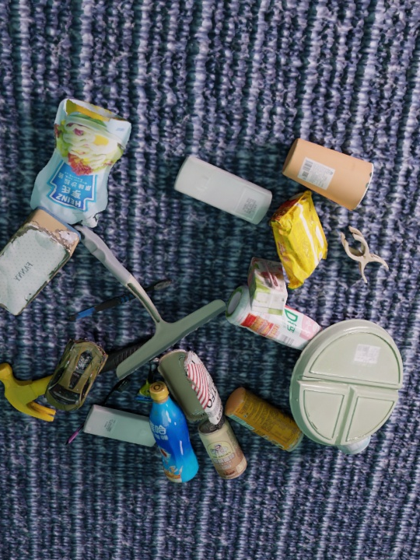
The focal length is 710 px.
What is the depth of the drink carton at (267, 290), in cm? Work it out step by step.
Edges: (266, 259), (267, 314)
Actual size across the line of sight ≈ 8.7 cm
Size in pixels = sqrt((267 - 266)^2 + (314 - 259)^2) = 55 px
Distance = focal length * actual size / size in pixels = 710 * 8.7 / 55 = 112.3 cm
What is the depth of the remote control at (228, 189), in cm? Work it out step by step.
Edges: (179, 170), (267, 210)
Actual size across the line of sight ≈ 15.0 cm
Size in pixels = sqrt((267 - 179)^2 + (210 - 170)^2) = 97 px
Distance = focal length * actual size / size in pixels = 710 * 15.0 / 97 = 109.8 cm
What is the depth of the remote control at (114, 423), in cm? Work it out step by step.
Edges: (84, 424), (155, 439)
Actual size across the line of sight ≈ 13.1 cm
Size in pixels = sqrt((155 - 84)^2 + (439 - 424)^2) = 73 px
Distance = focal length * actual size / size in pixels = 710 * 13.1 / 73 = 127.4 cm
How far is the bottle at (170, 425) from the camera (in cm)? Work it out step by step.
Edges: (156, 381), (184, 482)
Actual size across the line of sight ≈ 18.5 cm
Size in pixels = sqrt((184 - 156)^2 + (482 - 381)^2) = 105 px
Distance = focal length * actual size / size in pixels = 710 * 18.5 / 105 = 125.1 cm
